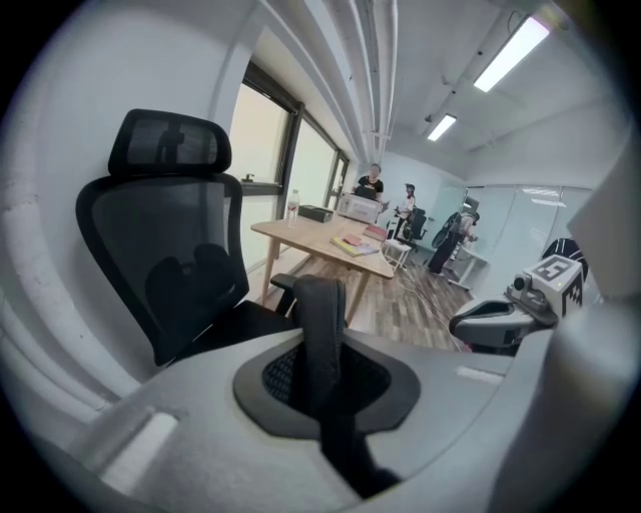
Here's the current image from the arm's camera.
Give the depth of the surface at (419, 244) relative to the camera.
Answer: 4.327 m.
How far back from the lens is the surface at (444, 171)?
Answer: 3.383 m.
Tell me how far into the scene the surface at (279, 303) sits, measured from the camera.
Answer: 0.701 m.
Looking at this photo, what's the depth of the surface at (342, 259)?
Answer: 0.709 m.
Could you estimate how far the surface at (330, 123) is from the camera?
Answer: 1.512 m.
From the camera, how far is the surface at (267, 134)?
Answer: 1.050 m.
